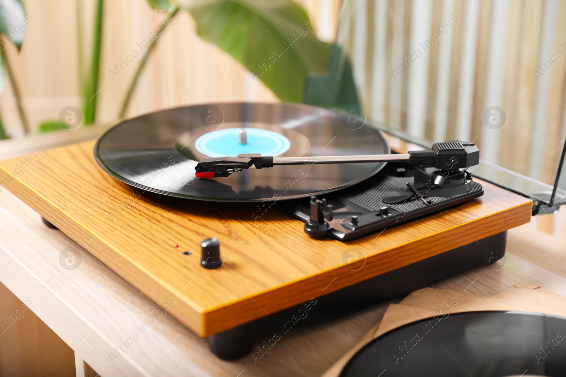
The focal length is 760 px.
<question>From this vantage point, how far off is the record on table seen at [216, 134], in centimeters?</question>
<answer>about 83.9 cm</answer>
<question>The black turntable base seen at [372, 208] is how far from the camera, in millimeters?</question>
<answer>about 663 mm</answer>
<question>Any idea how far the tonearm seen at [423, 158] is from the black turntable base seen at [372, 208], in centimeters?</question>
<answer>about 7.4 cm</answer>
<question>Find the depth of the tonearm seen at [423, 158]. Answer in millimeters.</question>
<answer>about 694 mm</answer>
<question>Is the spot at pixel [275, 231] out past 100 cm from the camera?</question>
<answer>nope</answer>
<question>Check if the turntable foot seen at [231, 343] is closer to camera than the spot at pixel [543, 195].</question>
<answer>yep</answer>
